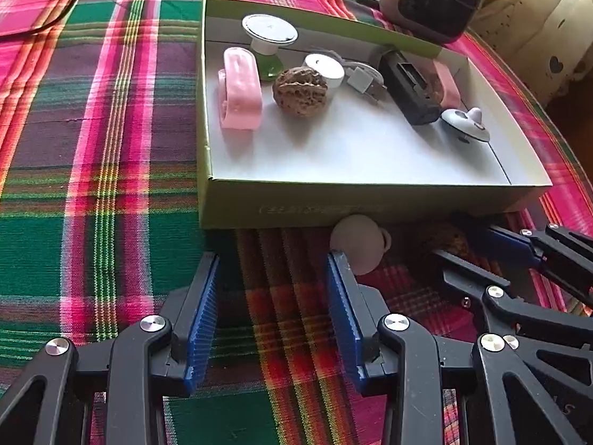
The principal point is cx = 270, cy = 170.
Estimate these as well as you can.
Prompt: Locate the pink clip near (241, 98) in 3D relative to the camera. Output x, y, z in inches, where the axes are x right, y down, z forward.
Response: (-0.6, -1.5, 6.0)

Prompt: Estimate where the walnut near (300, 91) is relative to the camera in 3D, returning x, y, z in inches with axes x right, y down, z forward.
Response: (0.6, -1.8, 6.6)

